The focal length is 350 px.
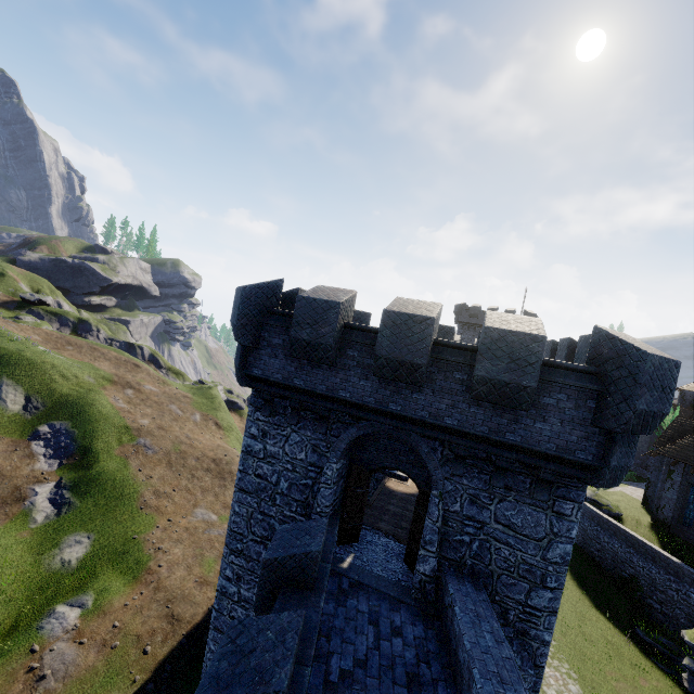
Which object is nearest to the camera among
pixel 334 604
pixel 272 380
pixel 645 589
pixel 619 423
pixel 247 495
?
pixel 619 423

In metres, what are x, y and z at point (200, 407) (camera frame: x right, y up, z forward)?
(-17.88, -7.32, 42.22)

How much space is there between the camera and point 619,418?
7.44 metres

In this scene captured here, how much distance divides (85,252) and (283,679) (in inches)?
3852

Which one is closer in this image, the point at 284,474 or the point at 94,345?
the point at 284,474

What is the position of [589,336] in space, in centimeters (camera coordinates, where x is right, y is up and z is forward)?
(706, 30, 1010)

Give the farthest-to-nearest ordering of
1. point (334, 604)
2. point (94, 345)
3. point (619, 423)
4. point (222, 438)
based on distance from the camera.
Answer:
point (94, 345), point (222, 438), point (334, 604), point (619, 423)

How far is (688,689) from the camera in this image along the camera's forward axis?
18.3 metres

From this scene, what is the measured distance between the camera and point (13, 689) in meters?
14.4

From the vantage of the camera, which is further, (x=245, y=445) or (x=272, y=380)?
(x=245, y=445)

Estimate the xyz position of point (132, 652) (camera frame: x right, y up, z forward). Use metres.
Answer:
(-10.11, -14.40, 16.38)

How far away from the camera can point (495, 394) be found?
829cm

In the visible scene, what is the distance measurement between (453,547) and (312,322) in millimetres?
7177

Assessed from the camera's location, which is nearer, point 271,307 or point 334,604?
point 334,604

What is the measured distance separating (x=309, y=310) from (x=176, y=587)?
65.7 ft

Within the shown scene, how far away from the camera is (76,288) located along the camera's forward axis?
67500 mm

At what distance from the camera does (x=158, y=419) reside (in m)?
36.5

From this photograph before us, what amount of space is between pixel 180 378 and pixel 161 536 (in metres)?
39.3

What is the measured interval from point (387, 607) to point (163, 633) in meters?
15.3

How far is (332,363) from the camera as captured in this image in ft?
32.1

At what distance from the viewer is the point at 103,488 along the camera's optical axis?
26.5 meters

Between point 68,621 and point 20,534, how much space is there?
879 centimetres

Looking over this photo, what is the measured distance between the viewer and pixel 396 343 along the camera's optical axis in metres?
8.91
